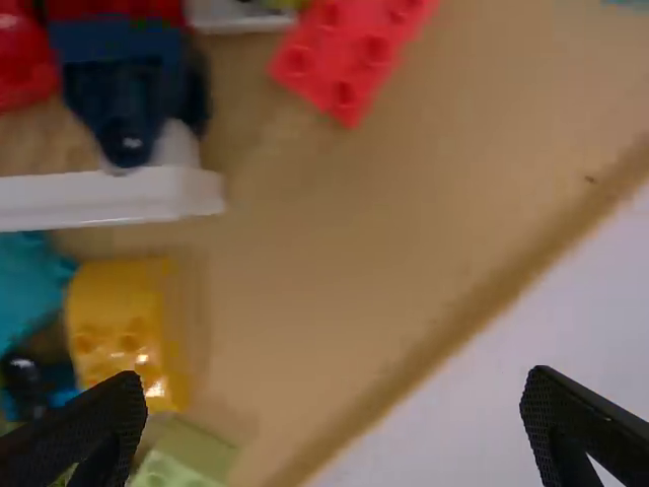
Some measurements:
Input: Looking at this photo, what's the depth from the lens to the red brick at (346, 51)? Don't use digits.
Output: twelve centimetres
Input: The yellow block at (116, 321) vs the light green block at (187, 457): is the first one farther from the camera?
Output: no
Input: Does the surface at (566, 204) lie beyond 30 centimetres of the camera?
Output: no
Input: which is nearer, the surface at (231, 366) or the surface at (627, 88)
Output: the surface at (627, 88)
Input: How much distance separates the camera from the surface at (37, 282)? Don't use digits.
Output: thirteen centimetres
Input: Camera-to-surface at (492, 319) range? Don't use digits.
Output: fifteen centimetres
